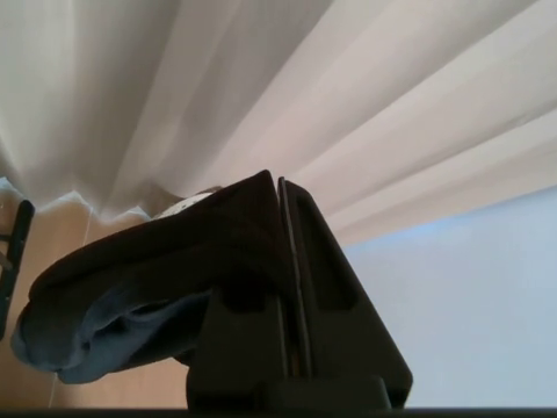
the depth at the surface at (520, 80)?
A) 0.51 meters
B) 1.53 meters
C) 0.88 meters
A) 0.51 meters
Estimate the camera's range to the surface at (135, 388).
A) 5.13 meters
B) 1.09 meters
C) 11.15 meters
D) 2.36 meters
B) 1.09 meters
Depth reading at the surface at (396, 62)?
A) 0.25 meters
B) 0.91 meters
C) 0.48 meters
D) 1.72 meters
C) 0.48 meters
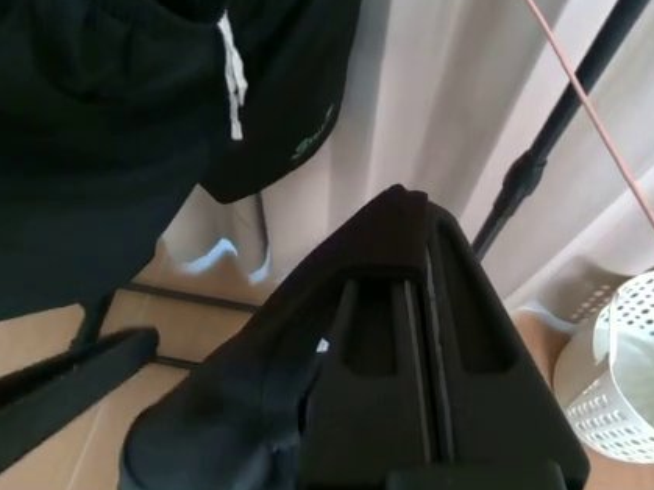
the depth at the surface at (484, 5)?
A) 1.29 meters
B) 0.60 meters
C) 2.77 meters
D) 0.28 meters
B) 0.60 meters
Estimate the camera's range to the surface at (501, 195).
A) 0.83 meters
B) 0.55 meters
B) 0.55 meters
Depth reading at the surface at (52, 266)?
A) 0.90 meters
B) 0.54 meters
B) 0.54 meters
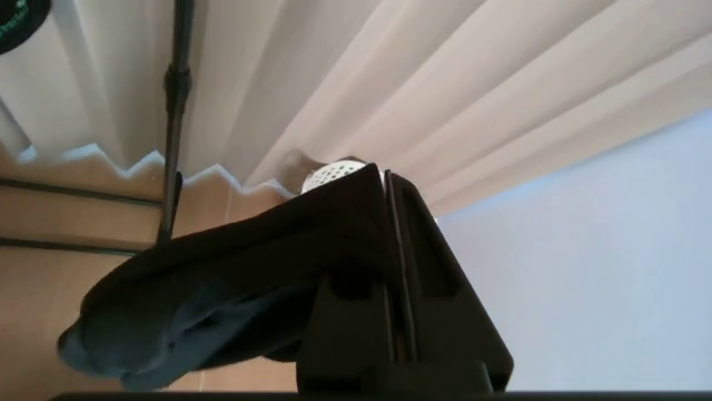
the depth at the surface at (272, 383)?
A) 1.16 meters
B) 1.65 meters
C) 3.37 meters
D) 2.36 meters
A) 1.16 meters
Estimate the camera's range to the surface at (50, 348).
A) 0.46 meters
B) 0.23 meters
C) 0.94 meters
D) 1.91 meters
C) 0.94 meters
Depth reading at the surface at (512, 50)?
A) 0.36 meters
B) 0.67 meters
B) 0.67 meters
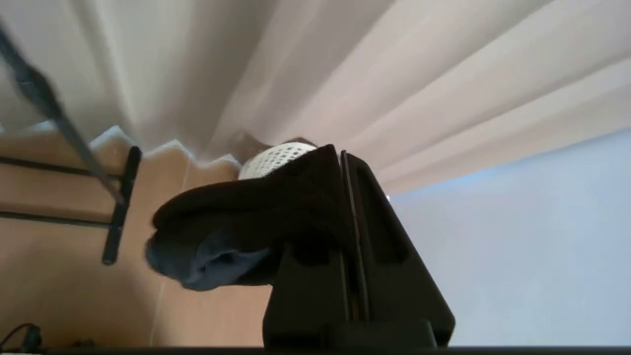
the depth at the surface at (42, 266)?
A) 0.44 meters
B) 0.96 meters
B) 0.96 meters
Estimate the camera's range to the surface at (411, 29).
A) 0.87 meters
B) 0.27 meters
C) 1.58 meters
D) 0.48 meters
D) 0.48 meters
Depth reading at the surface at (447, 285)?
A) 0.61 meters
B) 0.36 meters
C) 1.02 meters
C) 1.02 meters
